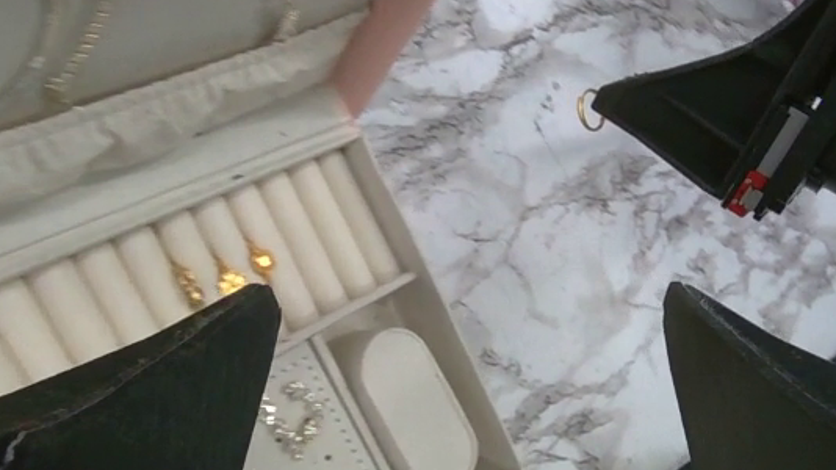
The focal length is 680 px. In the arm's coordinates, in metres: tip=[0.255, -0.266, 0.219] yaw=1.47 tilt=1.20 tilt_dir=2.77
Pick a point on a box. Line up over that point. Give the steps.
Box: pixel (132, 0)
Spot straight below the gripper: (227, 342)
Offset right in the picture ≈ -0.069 m
Offset up in the picture ≈ 0.069 m
Picture right, in the arm's axes = (cos(yaw), sin(yaw)) = (cos(1.47), sin(1.47)) = (0.101, 0.995)
Picture up, in the arm's axes = (-sin(yaw), cos(yaw)) = (-0.995, 0.101)
Move = offset right · picture right + offset up · picture up = -0.069 · (0.101, 0.995) + 0.069 · (-0.995, 0.101) = (-0.076, -0.062) m
New position = tip + move = (0.255, -0.266) + (-0.076, -0.062) = (0.179, -0.328) m
Length of the move = √((-0.076)² + (-0.062)²) = 0.098 m
Already lined up (within 0.02 m)? 0.098 ≥ 0.02, so no
